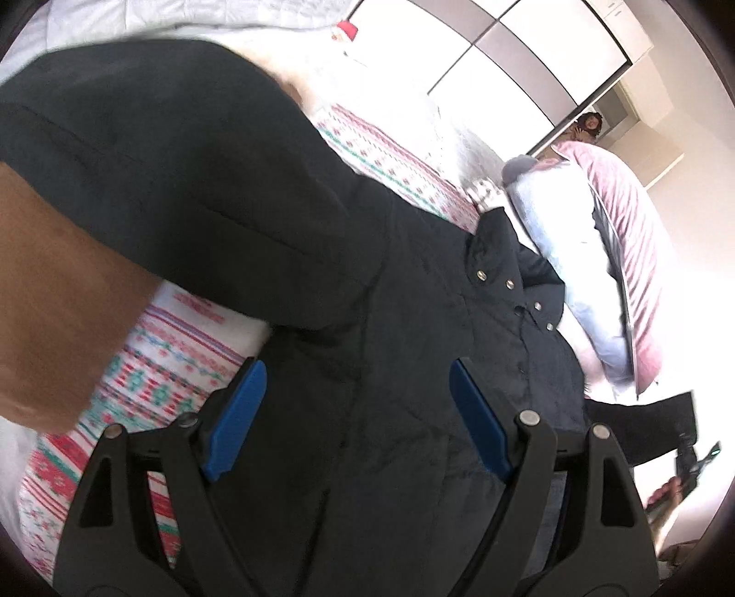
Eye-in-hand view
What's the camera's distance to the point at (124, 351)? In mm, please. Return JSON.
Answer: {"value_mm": 123}
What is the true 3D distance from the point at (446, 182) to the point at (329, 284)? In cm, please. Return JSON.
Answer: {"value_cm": 47.9}
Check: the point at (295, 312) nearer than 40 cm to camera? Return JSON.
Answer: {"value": true}
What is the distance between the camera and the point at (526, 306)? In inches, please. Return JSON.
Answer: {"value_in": 14.8}
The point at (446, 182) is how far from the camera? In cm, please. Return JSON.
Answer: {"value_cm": 55.2}
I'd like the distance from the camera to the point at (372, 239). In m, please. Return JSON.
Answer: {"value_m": 0.238}
